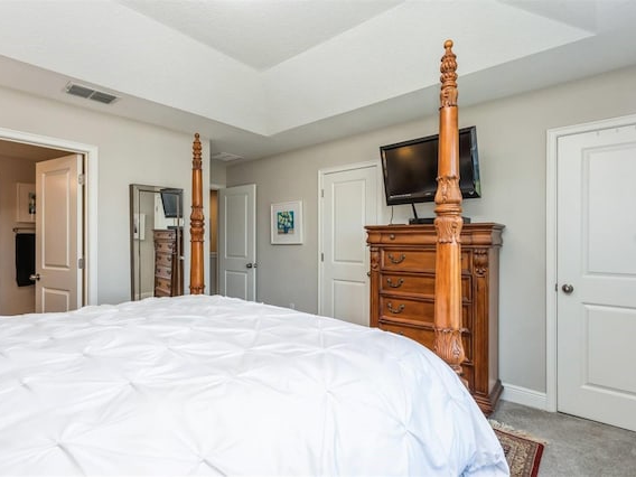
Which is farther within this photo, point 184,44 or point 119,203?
point 119,203

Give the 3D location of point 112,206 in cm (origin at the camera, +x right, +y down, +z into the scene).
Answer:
(-187, -29, 337)

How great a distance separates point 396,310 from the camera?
292 cm

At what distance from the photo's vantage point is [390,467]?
0.97 m

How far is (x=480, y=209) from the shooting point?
3.11 m

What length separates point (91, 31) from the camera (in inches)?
97.4

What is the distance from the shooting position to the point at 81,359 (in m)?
1.09

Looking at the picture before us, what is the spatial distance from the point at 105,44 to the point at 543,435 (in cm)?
393

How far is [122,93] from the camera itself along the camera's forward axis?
285 cm

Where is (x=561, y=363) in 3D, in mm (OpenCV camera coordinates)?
(1777, 911, 2724)

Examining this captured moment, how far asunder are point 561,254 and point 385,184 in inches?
56.8

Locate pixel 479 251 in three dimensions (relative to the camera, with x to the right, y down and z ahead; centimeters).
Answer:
(114, 9, 263)

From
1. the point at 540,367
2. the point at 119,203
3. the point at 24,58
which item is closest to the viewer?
the point at 24,58

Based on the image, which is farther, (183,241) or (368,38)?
(183,241)

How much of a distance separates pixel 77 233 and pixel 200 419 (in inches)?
121

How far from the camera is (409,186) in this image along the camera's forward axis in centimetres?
315

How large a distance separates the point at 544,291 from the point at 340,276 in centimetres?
194

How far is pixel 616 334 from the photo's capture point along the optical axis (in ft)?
8.24

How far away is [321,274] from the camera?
4266mm

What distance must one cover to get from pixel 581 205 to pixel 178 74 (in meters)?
3.23

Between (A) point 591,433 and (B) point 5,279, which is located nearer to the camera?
(A) point 591,433

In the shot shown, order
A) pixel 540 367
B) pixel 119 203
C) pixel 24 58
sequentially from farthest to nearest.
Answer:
pixel 119 203, pixel 540 367, pixel 24 58

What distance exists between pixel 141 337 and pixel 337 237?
9.65 feet
